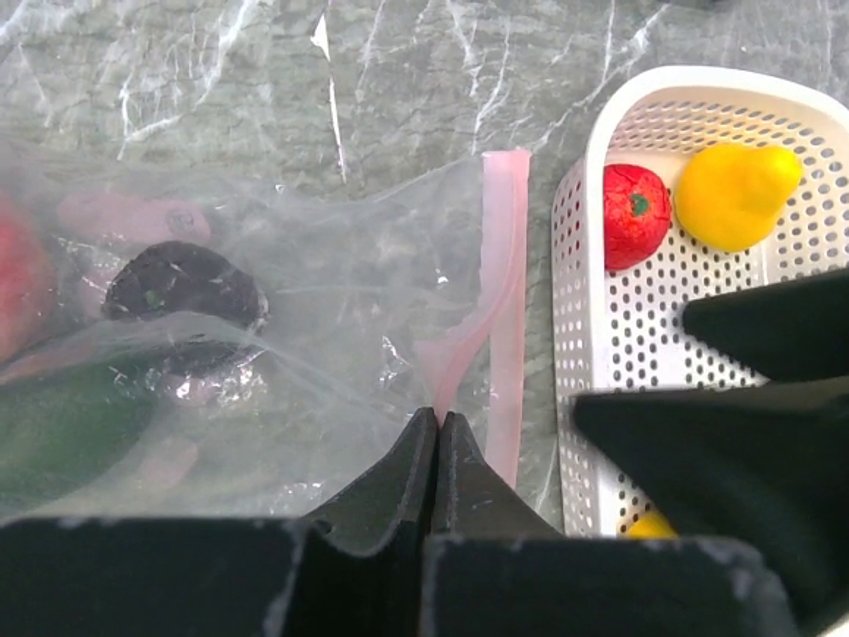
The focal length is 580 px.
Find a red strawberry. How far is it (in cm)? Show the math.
Pixel: (634, 213)
Endpoints: (637, 166), (637, 263)
Span in pixels = 263 - 166 = 97 px
Physical span ≈ 5.7 cm
Distance = focal length × physical span / span in pixels = 580 × 5.7 / 97 = 34.1 cm
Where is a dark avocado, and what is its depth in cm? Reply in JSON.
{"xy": [185, 279], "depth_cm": 30.6}
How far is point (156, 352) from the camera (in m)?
0.30
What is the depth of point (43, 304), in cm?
28.2
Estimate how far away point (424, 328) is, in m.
0.35
